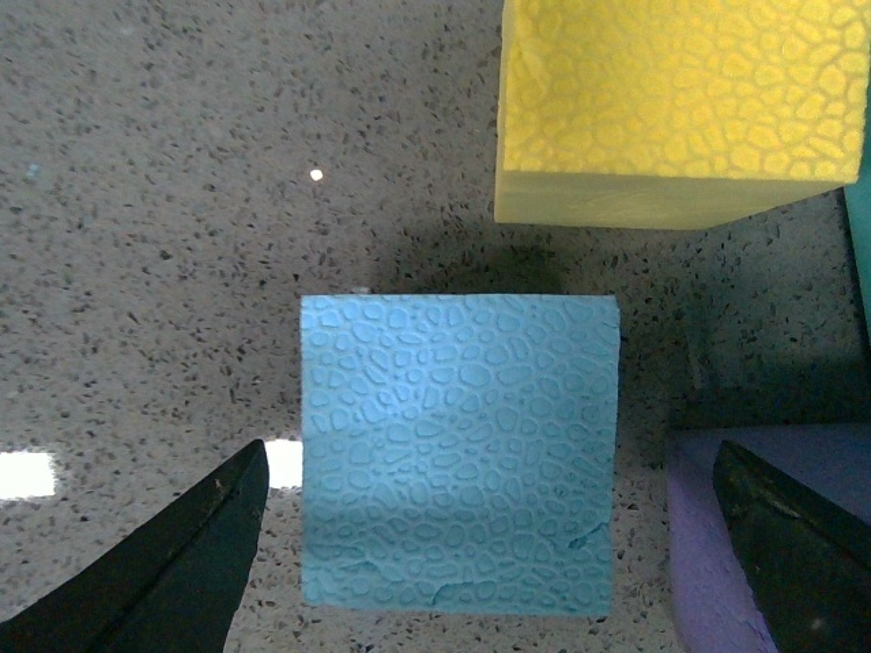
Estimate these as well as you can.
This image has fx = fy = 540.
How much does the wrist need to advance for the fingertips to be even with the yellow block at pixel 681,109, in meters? 0.013 meters
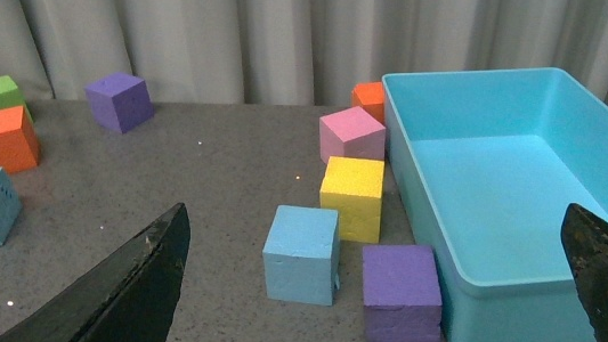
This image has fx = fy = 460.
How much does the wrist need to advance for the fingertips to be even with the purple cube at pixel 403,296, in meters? 0.148 meters
